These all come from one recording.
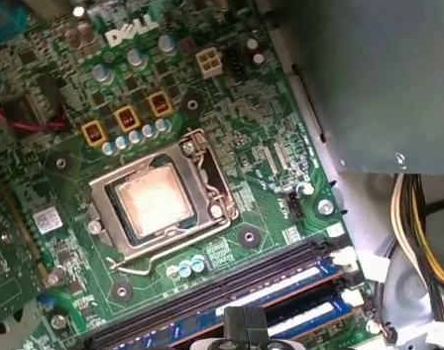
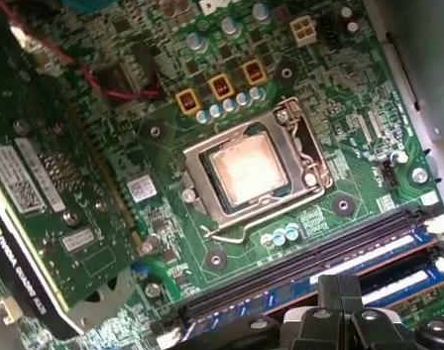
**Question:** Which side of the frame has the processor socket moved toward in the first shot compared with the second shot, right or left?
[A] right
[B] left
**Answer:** B

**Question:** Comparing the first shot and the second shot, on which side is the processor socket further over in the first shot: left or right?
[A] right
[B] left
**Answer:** B

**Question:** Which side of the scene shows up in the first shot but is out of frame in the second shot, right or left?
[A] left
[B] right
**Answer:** B

